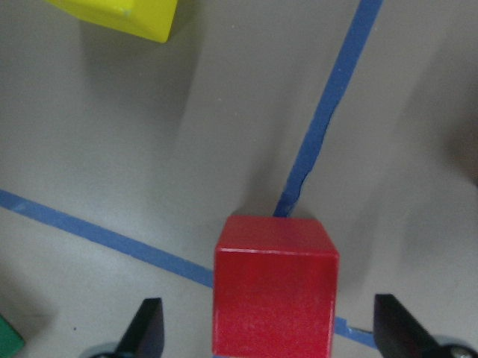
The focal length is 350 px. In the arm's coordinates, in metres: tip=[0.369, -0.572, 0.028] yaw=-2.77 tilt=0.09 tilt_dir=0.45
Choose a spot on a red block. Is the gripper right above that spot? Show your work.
Red block: at (276, 266)
Going straight down, the gripper lands at: (266, 306)
Offset right in the image ≈ 0.004 m
Offset up in the image ≈ 0.027 m
Image right, in the arm's axes = (cos(yaw), sin(yaw)) = (cos(-2.77), sin(-2.77)) = (-0.932, -0.363)
Image up, in the arm's axes = (-sin(yaw), cos(yaw)) = (0.363, -0.932)
Move = offset right × image right + offset up × image up = 0.004 × (-0.932, -0.363) + 0.027 × (0.363, -0.932) = (0.006, -0.027) m
Goal = tip + move = (0.369, -0.572) + (0.006, -0.027) = (0.375, -0.599) m
Length of the move = √(0.006² + (-0.027)²) = 0.028 m
Lined up (within 0.02 m)? 0.028 ≥ 0.02, so no
